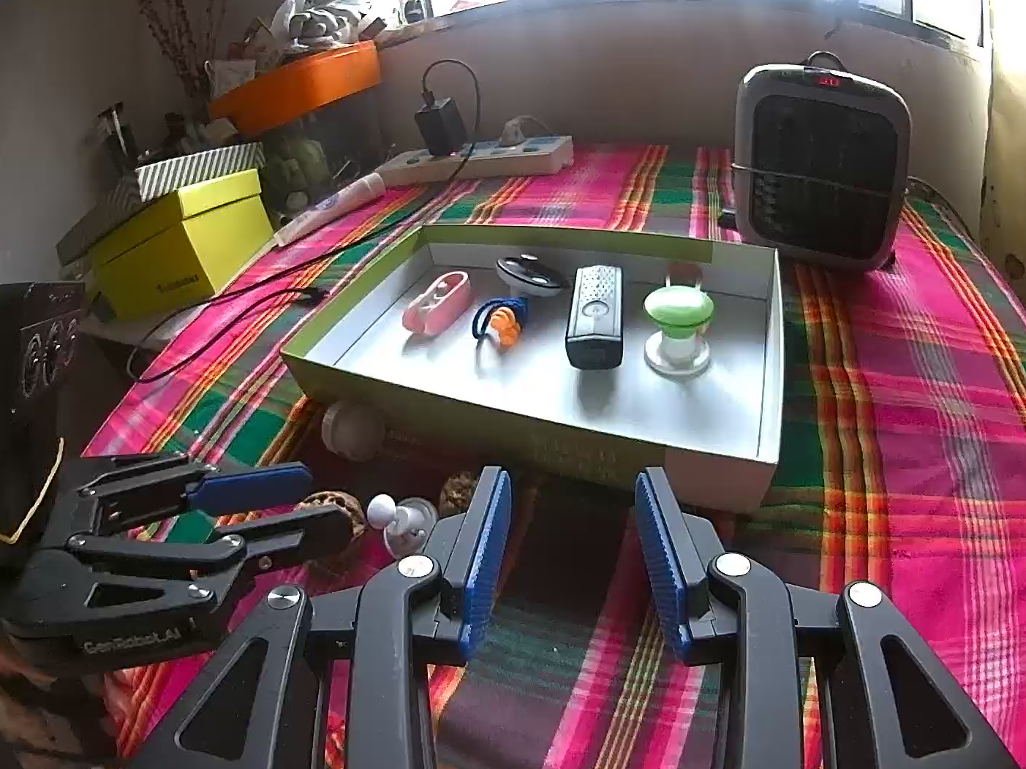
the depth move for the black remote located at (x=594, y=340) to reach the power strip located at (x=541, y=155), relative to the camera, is farther
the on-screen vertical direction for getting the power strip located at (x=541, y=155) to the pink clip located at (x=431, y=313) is down
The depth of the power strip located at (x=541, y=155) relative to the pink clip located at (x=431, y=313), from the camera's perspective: farther.
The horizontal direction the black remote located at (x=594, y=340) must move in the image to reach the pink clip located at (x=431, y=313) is left.
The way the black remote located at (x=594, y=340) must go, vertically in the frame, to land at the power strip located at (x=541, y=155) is up.
